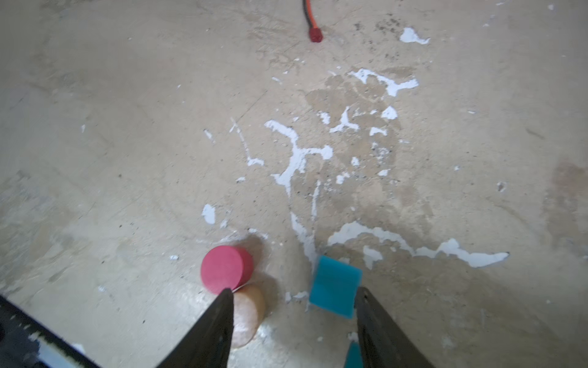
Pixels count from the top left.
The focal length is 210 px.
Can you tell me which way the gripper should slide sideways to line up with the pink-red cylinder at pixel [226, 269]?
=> left
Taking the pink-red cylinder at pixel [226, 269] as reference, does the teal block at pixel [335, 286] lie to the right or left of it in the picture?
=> right
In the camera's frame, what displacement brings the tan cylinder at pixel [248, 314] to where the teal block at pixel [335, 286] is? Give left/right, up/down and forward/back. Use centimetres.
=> right by 5.7 cm / up by 1.6 cm / forward by 0.2 cm
